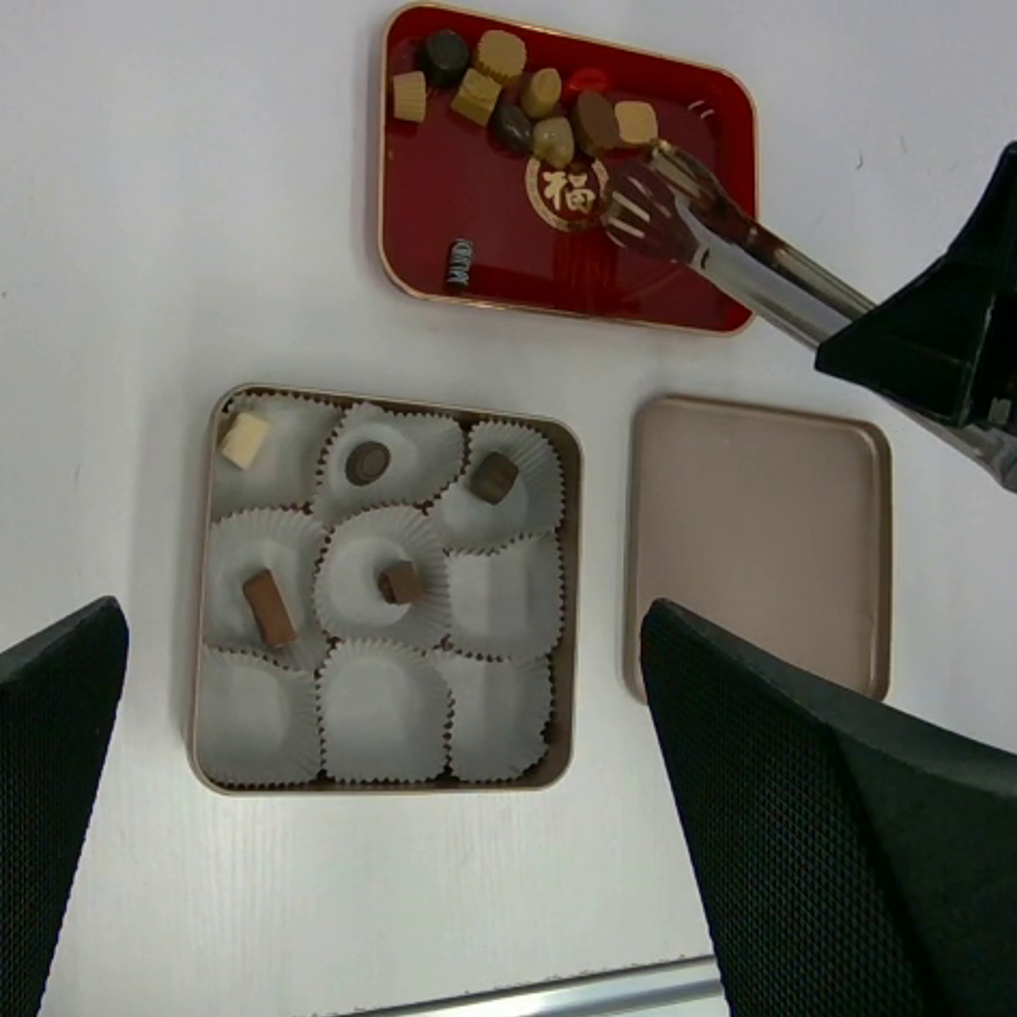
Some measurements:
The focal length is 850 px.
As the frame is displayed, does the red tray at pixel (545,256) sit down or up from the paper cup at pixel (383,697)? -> up
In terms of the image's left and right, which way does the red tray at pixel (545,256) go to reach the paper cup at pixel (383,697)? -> left
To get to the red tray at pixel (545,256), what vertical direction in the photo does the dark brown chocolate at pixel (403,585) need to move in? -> up
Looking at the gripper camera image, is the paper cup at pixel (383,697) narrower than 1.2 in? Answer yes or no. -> no
